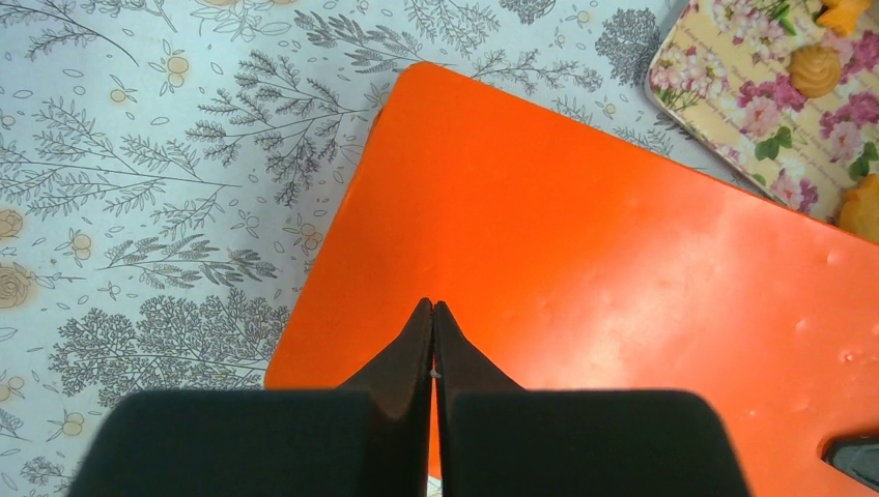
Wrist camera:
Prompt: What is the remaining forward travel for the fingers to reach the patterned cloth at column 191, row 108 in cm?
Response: 18.0 centimeters

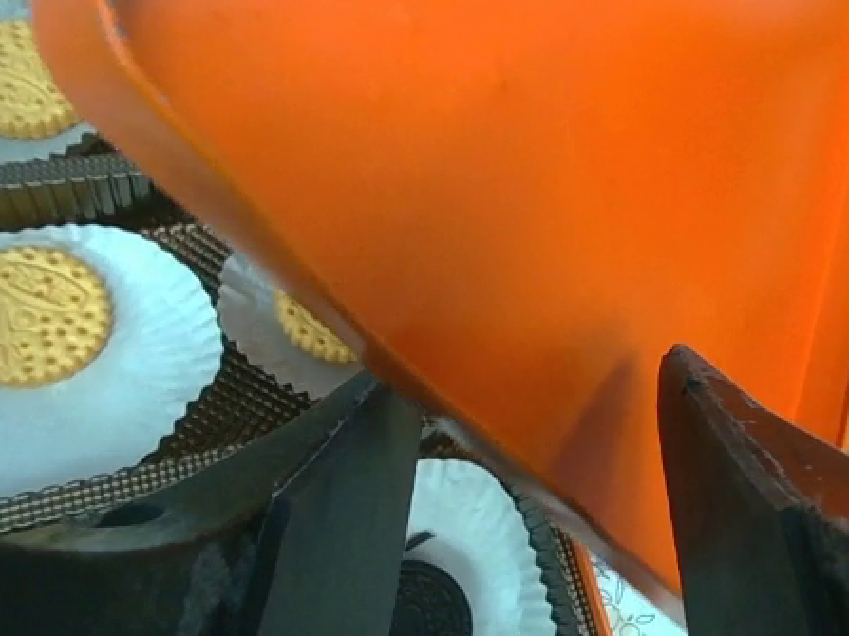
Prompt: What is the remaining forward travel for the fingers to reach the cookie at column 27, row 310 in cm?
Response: 7.9 centimeters

